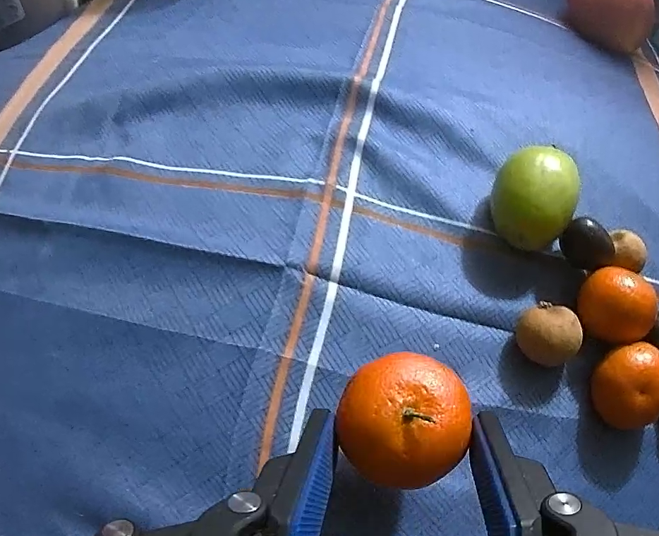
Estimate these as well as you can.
How much farther than point x=149, y=501 is point x=150, y=179 from the camera (cm)?
Answer:
5.9 cm
Estimate how far from the lens point x=629, y=484 is. (in cm)
Answer:
13.8 cm
How far does the camera sit from point x=599, y=1 (cm)?
Answer:
24.0 cm
Point x=398, y=219: less than 30 cm from camera? Answer yes or no.
Answer:
Yes
Work out how far point x=398, y=219 is from point x=629, y=484. (in cm)
Answer:
16.0 cm
I need to know which of point x=624, y=189 and point x=642, y=474 is farther from the camera.
Answer:
Point x=624, y=189
How far from point x=624, y=189 is point x=149, y=501 (cm)?
Answer:
27.6 cm
